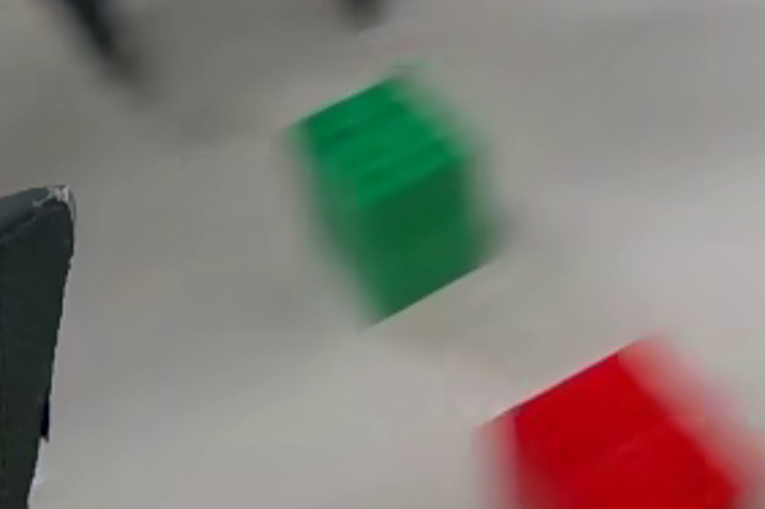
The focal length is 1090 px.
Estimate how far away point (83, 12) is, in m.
0.287
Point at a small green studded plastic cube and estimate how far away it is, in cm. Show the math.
Pixel: (390, 167)
Endpoints: (351, 95), (446, 285)
Apparent size = √((446 - 351)² + (285 - 95)²) = 212 px
Physical size ≈ 4.5 cm
Distance = focal length · physical size / apparent size = 1090 · 4.5 / 212 = 23.1 cm
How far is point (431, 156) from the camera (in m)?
0.214
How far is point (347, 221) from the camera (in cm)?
22.2
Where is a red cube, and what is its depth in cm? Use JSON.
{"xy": [632, 485], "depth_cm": 15.5}
